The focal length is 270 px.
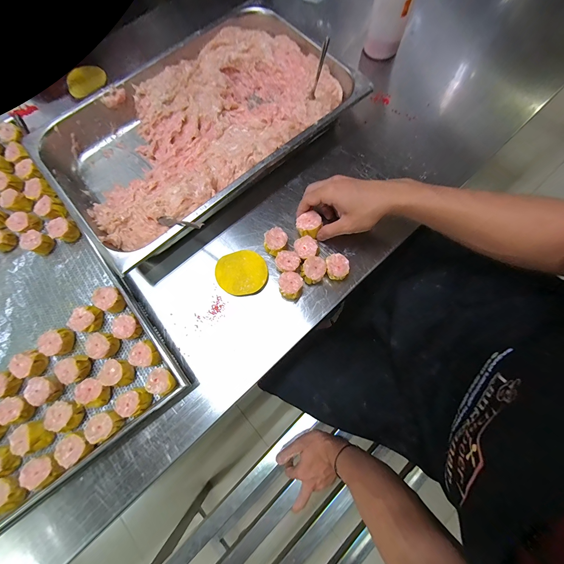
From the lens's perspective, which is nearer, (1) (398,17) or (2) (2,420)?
(2) (2,420)

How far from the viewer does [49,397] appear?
372 mm

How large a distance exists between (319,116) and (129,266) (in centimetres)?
40.1

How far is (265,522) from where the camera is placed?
53.3 centimetres

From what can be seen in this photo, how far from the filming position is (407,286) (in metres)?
0.505

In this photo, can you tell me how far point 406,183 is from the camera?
35.8 centimetres

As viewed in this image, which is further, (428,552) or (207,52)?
(207,52)

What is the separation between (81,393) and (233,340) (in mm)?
221

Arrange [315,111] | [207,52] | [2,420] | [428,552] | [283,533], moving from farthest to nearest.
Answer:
[283,533]
[207,52]
[315,111]
[2,420]
[428,552]

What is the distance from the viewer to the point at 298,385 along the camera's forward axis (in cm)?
51.0

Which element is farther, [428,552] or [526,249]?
[526,249]

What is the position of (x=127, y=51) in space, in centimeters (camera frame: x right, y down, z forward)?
(-60.8, -90.3, 104.0)

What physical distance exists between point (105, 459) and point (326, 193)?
1.603 feet

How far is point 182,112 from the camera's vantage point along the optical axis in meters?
0.486

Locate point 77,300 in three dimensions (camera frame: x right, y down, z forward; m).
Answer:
(-0.331, 0.030, 0.427)

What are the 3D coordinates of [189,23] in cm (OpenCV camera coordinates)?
(-36.7, -102.9, 106.0)

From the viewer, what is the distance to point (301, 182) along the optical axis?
19.27 inches

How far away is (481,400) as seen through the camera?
0.273 meters

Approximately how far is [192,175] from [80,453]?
0.426m

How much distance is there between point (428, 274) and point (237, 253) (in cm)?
33.7

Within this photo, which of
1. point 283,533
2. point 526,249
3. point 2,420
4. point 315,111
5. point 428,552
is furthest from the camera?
point 283,533

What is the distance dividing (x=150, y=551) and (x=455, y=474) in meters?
1.429

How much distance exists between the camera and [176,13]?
1022mm
